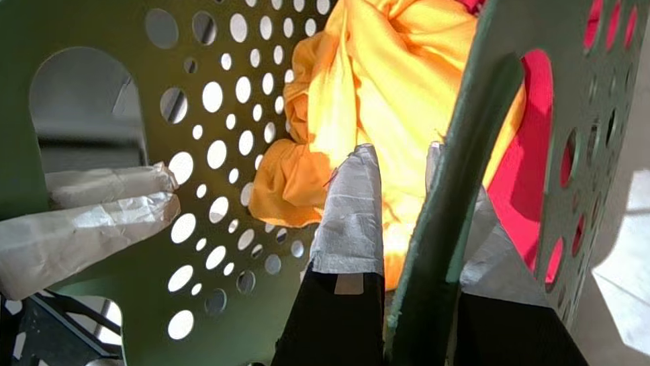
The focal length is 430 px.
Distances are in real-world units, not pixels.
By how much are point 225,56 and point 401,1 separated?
104 mm

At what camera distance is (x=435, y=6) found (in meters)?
0.24

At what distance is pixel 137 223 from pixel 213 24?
108 mm

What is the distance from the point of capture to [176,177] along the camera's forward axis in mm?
228

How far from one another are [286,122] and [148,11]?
0.340 ft

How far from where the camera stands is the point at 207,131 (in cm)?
23.9

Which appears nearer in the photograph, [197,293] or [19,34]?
[19,34]

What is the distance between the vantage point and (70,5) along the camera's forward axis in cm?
18.1

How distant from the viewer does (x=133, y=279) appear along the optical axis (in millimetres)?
221

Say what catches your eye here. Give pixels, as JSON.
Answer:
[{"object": "basket", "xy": [591, 104]}]

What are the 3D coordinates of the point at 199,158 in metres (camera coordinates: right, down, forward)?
(-0.067, -0.013, 0.238)

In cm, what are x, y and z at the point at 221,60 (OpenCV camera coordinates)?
(-5.5, -6.6, 23.8)

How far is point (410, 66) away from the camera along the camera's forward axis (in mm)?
244

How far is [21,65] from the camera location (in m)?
0.17

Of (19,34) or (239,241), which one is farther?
(239,241)

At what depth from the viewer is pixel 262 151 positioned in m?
0.27

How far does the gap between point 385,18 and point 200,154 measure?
13.1cm
